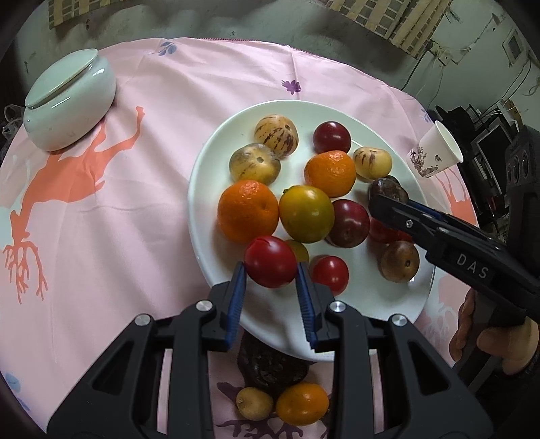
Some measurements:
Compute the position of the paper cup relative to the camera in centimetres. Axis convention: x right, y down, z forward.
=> (23.9, -9.0, 21.3)
